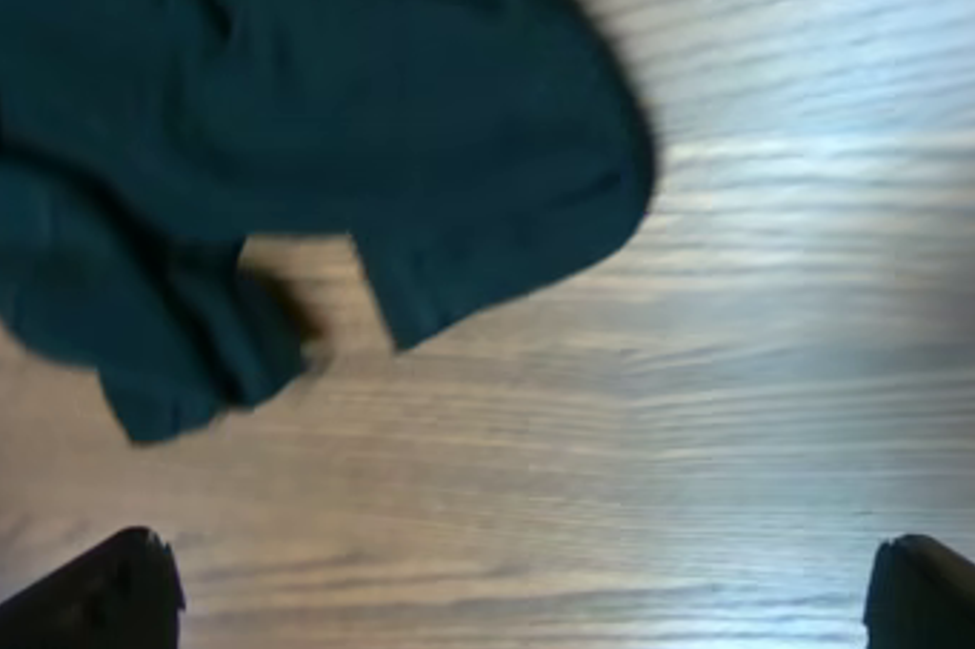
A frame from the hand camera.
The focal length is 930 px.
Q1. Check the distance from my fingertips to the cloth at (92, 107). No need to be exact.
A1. I'd put it at 38 cm.

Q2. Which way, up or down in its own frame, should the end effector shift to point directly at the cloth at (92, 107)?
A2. It's down.

